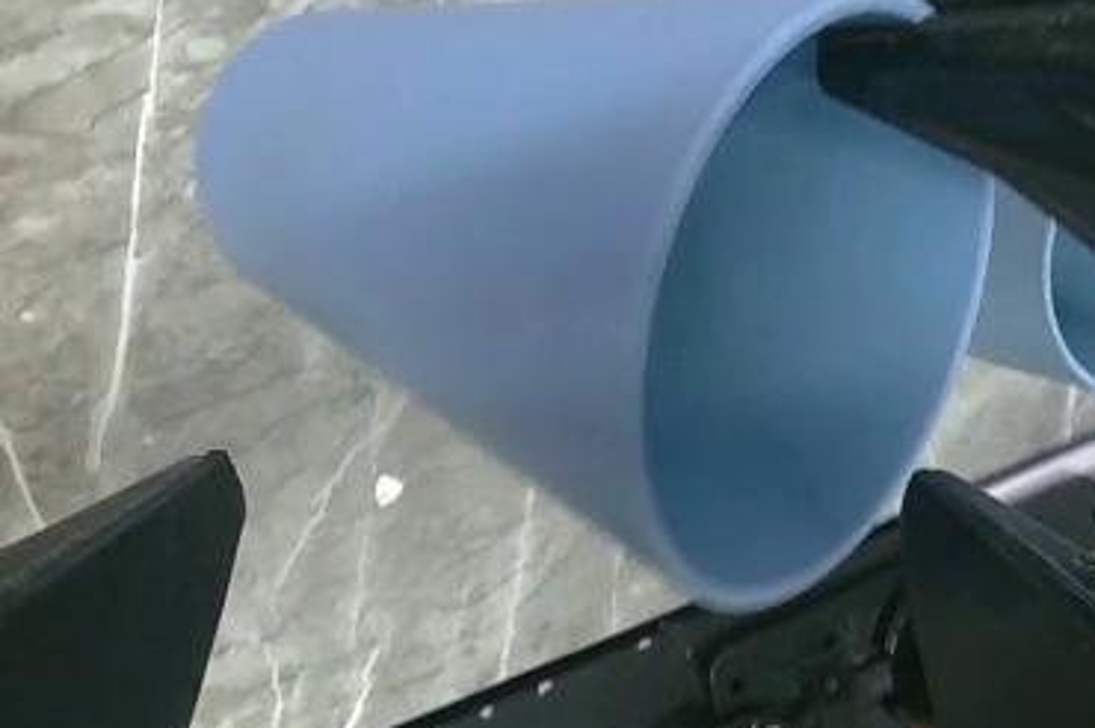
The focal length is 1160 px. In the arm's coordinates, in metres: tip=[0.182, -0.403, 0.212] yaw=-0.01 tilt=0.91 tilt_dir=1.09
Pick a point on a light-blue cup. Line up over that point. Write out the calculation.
Light-blue cup: at (528, 288)
Going straight down, the gripper lands at: (565, 491)
Error right in the image ≈ -0.005 m
Error up in the image ≈ 0.026 m
Image right, in the arm's axes = (cos(yaw), sin(yaw)) = (cos(-0.01), sin(-0.01)) = (1.000, -0.010)
Image up, in the arm's axes = (-sin(yaw), cos(yaw)) = (0.010, 1.000)
Move = error right × image right + error up × image up = -0.005 × (1.000, -0.010) + 0.026 × (0.010, 1.000) = (-0.005, 0.026) m
Target = tip + move = (0.182, -0.403) + (-0.005, 0.026) = (0.177, -0.377) m
Distance to move = √((-0.005)² + 0.026²) = 0.026 m
Already lined up (within 0.02 m)? 0.026 ≥ 0.02, so no
